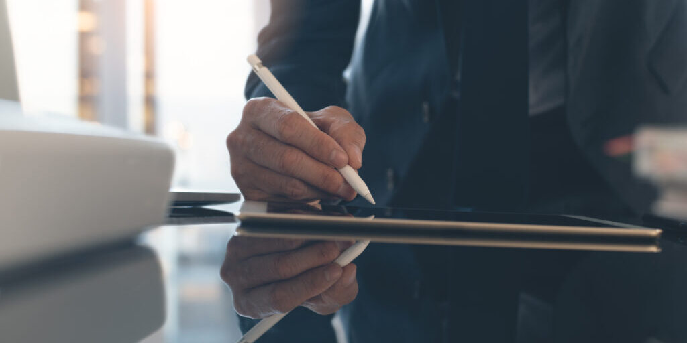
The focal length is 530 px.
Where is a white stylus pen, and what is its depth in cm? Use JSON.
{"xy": [296, 108], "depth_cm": 42.9}
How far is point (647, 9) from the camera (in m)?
0.518
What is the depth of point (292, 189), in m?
0.446
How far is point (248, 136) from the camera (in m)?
0.470
